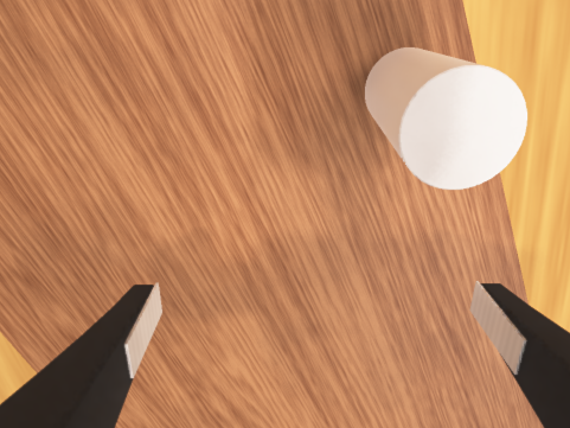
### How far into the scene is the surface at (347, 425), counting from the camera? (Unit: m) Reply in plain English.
The z-distance from the camera to the surface at (347, 425) is 0.230 m.

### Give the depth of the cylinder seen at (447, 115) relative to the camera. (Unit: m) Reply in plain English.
The cylinder seen at (447, 115) has a depth from the camera of 0.096 m.

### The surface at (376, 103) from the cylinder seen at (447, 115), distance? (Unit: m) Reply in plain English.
The surface at (376, 103) and the cylinder seen at (447, 115) sit about 0.037 m from each other.

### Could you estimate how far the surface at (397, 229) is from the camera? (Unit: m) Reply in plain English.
From where the picture was taken, the surface at (397, 229) is about 0.179 m away.

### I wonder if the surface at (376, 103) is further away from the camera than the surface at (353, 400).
No

